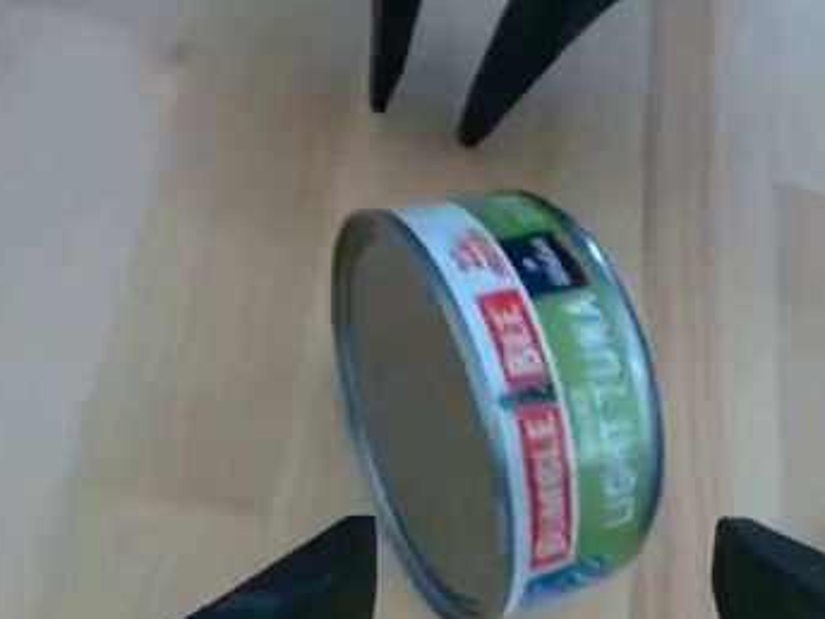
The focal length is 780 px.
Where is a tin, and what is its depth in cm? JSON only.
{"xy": [490, 351], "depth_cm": 12.3}
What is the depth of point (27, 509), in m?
0.17
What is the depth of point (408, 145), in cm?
22.4
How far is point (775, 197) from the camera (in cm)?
25.5
